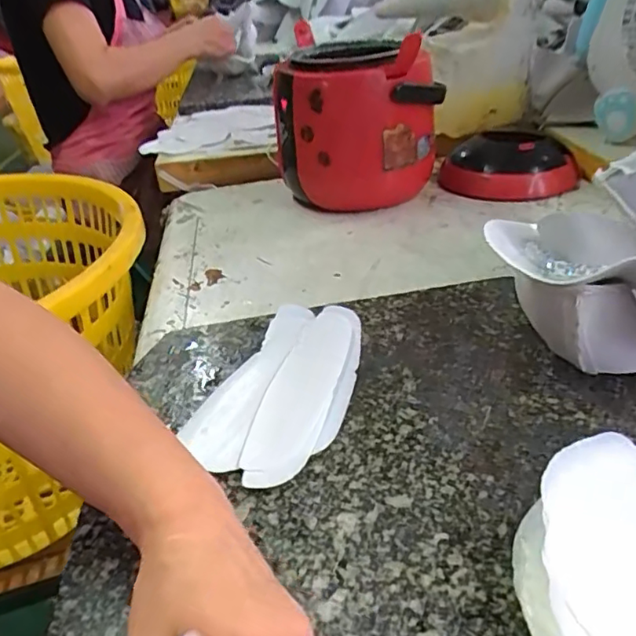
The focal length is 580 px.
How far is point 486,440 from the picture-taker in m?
0.332

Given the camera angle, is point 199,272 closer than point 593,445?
No

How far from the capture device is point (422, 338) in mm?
419

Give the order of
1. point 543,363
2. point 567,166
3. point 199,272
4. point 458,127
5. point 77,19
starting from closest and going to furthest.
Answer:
point 543,363
point 199,272
point 567,166
point 458,127
point 77,19

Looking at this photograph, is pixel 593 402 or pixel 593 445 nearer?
pixel 593 445

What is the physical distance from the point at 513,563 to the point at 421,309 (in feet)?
0.729

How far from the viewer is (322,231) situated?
630 millimetres

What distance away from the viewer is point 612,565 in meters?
0.239

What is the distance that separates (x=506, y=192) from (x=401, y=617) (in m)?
0.507

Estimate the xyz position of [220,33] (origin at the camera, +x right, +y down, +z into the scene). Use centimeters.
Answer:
(-18.0, -52.3, 106.3)

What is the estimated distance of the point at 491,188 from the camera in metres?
0.654

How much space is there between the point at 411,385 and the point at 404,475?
2.99 inches

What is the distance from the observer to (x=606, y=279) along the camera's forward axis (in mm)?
339

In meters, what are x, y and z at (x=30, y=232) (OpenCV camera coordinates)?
(-0.383, -0.114, 0.770)

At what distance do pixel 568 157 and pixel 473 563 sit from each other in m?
0.529

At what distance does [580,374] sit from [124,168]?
951 millimetres

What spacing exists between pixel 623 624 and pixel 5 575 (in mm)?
598

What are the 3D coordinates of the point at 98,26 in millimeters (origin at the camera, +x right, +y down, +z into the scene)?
(-348, -462, 916)

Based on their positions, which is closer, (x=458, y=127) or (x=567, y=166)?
(x=567, y=166)

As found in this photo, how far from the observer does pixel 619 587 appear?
0.764 feet

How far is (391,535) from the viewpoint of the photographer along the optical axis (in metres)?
0.286

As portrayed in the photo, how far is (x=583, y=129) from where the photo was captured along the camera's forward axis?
0.771 m

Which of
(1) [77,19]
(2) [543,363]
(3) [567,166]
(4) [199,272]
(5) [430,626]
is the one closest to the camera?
(5) [430,626]
